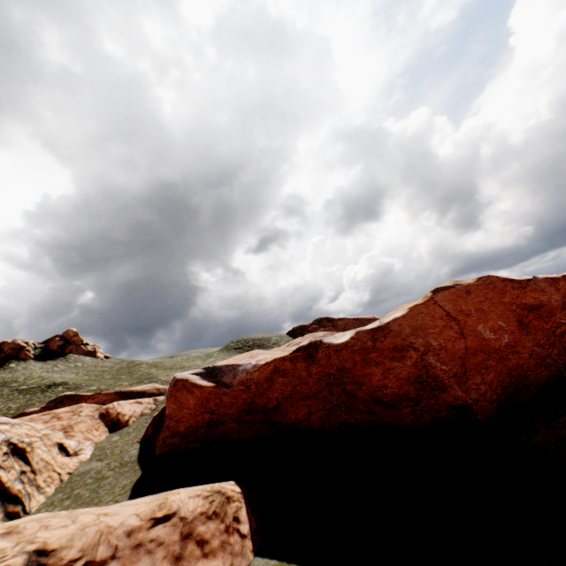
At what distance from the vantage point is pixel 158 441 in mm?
21812

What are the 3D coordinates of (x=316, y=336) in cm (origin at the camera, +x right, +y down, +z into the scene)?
(350, 565, 2988)

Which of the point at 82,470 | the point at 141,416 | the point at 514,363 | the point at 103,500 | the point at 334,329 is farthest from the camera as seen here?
the point at 334,329

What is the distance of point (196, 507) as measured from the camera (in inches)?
466

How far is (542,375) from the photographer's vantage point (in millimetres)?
18266

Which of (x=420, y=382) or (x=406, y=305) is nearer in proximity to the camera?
(x=420, y=382)

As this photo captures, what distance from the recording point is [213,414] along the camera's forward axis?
20.5 m

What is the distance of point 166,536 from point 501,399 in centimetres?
1969

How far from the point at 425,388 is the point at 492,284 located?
8471 mm

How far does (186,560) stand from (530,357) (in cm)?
2150

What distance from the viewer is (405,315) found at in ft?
57.2

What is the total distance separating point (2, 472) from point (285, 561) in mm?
17128

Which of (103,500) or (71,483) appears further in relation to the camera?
(71,483)

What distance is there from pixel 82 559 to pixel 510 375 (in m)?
23.0

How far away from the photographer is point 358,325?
212 feet

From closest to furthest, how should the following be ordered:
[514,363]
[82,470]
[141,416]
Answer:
[514,363], [82,470], [141,416]

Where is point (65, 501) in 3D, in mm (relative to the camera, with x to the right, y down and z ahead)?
(-12934, 13040, 16859)

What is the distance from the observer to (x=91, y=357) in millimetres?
64625

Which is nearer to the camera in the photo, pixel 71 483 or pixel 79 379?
pixel 71 483

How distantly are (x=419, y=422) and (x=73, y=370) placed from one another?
212ft

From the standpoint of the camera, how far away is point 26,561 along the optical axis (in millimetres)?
8758

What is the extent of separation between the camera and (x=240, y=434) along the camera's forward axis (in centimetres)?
2094

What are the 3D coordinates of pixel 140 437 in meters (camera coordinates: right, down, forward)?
(-12.39, 13.39, 24.55)
